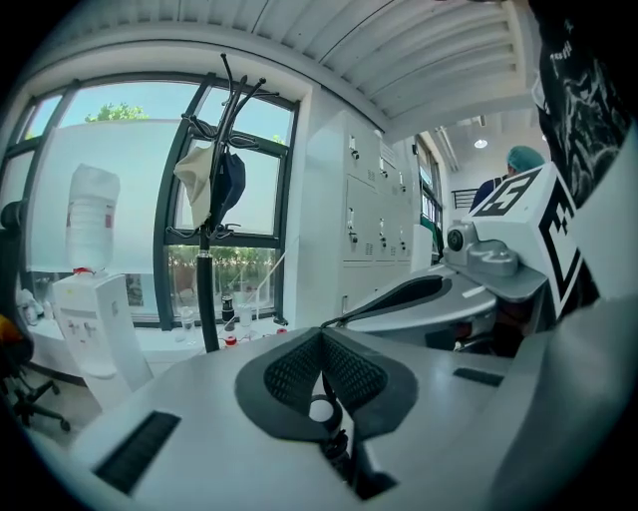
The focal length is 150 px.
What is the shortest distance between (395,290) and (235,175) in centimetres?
52.6

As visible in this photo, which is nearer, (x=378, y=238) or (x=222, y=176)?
(x=222, y=176)

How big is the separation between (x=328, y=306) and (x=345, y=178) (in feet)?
2.149

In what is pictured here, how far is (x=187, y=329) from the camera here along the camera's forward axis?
73.4 centimetres

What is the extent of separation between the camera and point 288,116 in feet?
3.933

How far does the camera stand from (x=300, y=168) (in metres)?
1.062

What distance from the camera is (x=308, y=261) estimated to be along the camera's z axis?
908mm

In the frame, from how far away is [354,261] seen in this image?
0.754m

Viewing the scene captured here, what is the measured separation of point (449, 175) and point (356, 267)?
23.525 ft

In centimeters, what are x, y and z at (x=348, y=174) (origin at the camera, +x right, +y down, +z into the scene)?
(14.7, -40.8, 69.9)

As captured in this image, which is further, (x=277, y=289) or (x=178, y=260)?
(x=277, y=289)

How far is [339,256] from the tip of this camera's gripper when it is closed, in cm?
59.4

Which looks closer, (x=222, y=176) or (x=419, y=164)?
(x=222, y=176)

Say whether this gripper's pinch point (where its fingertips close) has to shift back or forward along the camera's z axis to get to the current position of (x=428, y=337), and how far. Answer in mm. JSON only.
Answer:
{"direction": "back", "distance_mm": 45}

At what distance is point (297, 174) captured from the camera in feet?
3.610

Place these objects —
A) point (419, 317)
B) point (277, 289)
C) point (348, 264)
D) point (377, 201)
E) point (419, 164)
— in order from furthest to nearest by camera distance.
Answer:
point (419, 164)
point (277, 289)
point (377, 201)
point (348, 264)
point (419, 317)

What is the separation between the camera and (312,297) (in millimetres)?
862

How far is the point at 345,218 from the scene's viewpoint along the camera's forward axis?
0.700 metres

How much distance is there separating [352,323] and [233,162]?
561 mm

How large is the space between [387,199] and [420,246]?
62.3cm

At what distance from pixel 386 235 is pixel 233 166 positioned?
2.916 ft

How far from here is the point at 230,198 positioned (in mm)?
411

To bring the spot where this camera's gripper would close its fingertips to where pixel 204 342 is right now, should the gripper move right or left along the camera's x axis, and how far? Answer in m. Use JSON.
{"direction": "left", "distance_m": 0.391}

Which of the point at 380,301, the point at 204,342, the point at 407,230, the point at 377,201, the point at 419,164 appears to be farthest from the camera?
the point at 419,164

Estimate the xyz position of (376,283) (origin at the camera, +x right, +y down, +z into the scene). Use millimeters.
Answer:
(353, 181, 886)

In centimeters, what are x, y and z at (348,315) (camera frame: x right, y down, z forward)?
(2.2, 4.5, 10.6)

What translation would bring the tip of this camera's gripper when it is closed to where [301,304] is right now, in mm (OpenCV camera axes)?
(-126, 281, 857)
